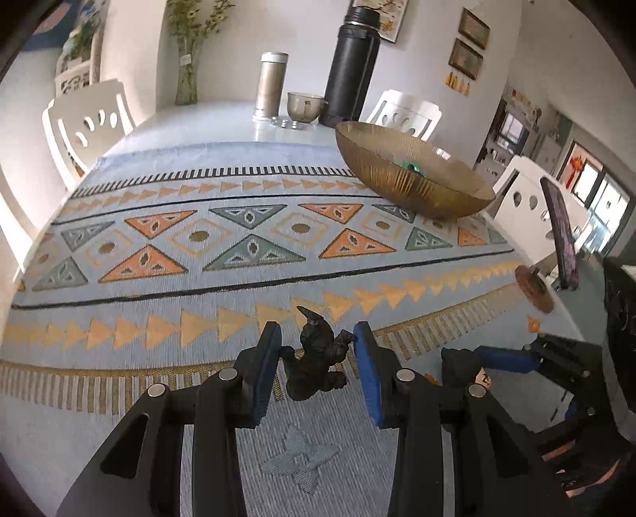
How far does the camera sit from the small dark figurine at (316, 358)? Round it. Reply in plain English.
That's 11 centimetres.

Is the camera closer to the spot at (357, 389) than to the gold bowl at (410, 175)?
Yes

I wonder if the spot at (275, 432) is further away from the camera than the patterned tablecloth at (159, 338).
No

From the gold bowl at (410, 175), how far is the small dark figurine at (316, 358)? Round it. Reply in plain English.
Straight line: 20 centimetres.

